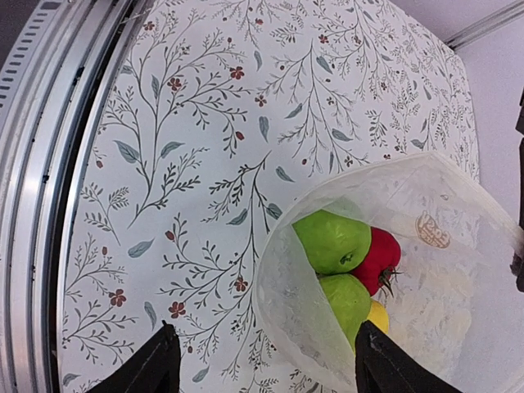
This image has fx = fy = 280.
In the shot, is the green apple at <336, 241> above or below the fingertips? The green apple at <336, 241> appears above the fingertips in the shot.
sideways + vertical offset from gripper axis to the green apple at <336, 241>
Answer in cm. Go 6.6 cm to the right and 5.6 cm down.
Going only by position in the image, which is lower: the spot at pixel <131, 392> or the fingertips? The spot at pixel <131, 392> is lower in the image.
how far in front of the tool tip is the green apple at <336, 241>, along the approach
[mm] About 143 mm, forward only.
